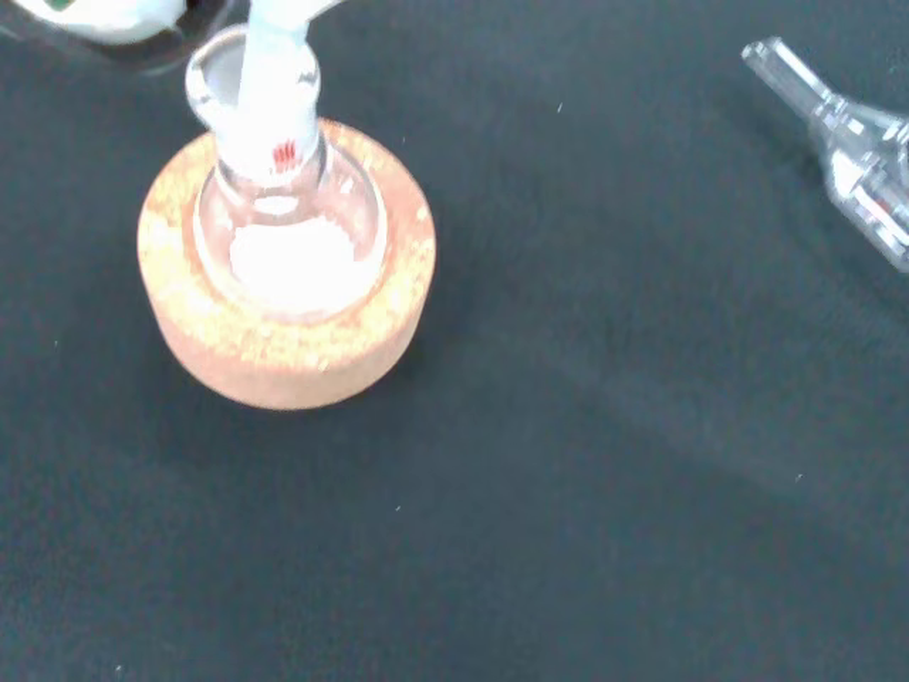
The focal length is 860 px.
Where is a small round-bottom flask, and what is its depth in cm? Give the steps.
Position in the image: (289, 220)
Edges: (208, 178), (364, 171)
Size in the image = √((364 - 208)² + (178 - 171)²) = 156 px
Actual size ≈ 4.0 cm
Distance = focal length × actual size / size in the image = 860 × 4.0 / 156 = 22.1 cm
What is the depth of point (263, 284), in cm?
22.5
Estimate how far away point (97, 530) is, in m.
0.227
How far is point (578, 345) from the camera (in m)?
0.273
